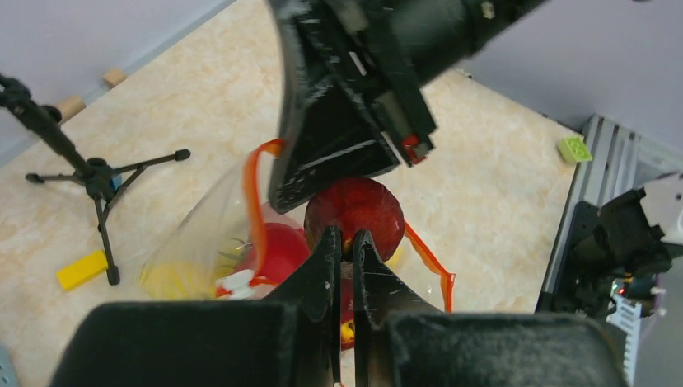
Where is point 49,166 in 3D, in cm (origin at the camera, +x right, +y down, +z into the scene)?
(-39.9, -3.7, 48.7)

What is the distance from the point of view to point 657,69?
0.559 m

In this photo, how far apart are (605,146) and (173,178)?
726 millimetres

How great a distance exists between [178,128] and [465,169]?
1.485 ft

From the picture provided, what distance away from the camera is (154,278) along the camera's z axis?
1.382 feet

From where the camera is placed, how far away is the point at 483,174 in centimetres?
56.9

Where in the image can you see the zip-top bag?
[198,234]

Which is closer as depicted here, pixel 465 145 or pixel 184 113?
pixel 184 113

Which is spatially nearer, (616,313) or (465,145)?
(616,313)

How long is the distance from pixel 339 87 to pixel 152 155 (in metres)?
0.444

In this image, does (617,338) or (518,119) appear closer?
(617,338)

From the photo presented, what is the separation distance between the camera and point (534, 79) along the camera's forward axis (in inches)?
26.63

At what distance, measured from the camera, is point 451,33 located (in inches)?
5.93

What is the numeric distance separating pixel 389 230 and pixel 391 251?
11 mm

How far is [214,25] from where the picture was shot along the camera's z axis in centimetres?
66.1

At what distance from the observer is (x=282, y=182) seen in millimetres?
200

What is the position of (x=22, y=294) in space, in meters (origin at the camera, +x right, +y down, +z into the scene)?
(-0.363, 0.115, 0.407)

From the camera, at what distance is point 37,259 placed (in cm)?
42.6
